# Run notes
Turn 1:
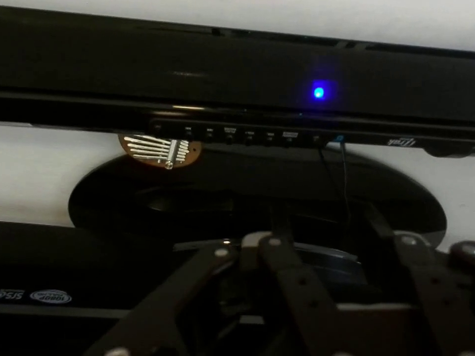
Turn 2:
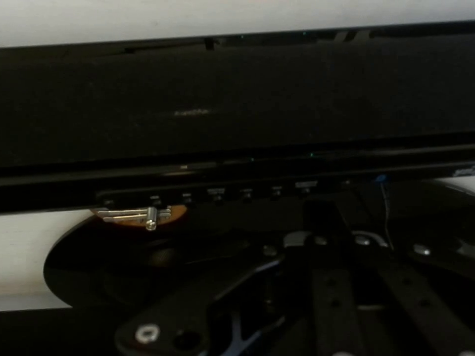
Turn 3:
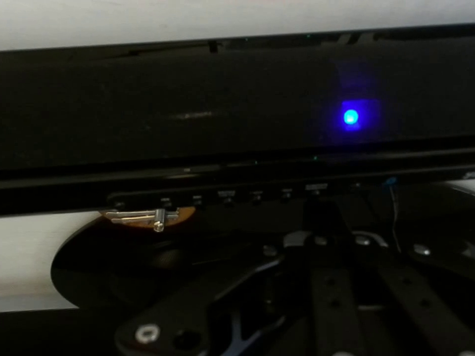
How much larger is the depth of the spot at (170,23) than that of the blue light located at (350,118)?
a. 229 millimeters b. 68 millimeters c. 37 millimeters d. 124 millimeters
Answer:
c. 37 millimeters
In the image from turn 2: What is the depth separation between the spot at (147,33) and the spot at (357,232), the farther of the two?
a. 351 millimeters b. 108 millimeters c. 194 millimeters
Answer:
b. 108 millimeters
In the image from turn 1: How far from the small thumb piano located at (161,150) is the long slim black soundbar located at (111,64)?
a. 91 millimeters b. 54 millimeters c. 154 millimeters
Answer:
a. 91 millimeters
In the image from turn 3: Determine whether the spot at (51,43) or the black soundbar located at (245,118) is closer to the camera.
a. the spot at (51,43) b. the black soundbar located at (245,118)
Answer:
b. the black soundbar located at (245,118)
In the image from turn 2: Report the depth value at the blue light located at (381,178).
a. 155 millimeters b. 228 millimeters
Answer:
a. 155 millimeters
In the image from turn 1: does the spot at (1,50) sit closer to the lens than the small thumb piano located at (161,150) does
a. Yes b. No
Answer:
a. Yes
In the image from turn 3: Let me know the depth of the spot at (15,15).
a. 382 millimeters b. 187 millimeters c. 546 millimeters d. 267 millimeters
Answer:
b. 187 millimeters
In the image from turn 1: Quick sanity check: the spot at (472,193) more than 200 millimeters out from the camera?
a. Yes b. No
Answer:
a. Yes
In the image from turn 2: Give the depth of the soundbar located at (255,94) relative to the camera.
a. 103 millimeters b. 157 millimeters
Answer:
b. 157 millimeters
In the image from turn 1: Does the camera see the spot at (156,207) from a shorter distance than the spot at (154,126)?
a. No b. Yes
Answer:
a. No
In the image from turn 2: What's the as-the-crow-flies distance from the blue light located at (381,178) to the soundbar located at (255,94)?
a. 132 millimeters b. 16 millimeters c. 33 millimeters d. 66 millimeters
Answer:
d. 66 millimeters
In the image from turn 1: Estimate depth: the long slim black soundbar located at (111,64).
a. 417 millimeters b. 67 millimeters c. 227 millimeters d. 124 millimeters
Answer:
c. 227 millimeters
